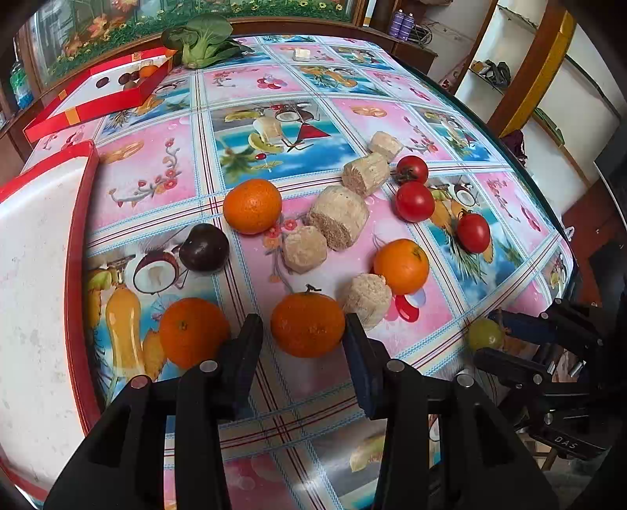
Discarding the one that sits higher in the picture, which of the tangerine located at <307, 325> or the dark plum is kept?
The tangerine
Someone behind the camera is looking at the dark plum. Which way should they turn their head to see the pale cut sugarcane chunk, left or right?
Right
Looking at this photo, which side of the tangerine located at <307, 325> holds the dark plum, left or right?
Left
